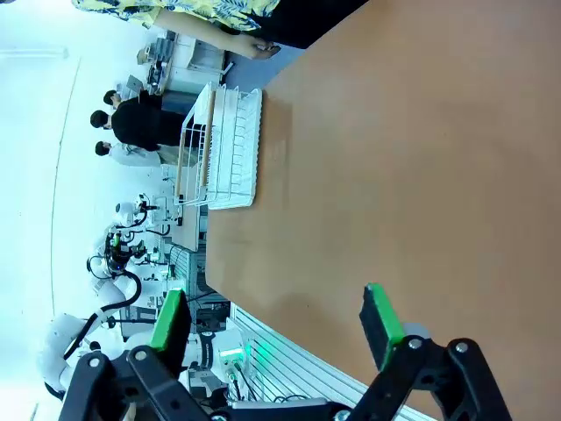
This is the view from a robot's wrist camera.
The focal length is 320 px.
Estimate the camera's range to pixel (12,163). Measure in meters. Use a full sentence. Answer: From where the picture was taken, pixel (12,163) is about 2.504 meters away.
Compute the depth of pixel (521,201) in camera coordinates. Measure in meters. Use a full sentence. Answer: The camera is separated from pixel (521,201) by 0.242 meters.
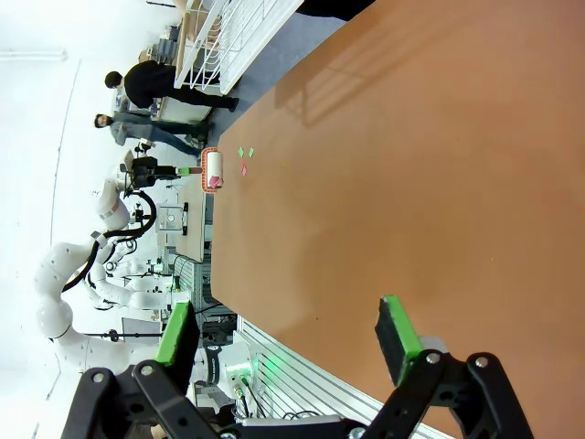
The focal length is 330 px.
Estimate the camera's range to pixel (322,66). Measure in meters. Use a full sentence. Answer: From where the picture was taken, pixel (322,66) is about 0.633 meters away.
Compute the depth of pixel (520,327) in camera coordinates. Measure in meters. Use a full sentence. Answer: The camera is separated from pixel (520,327) by 0.247 meters.
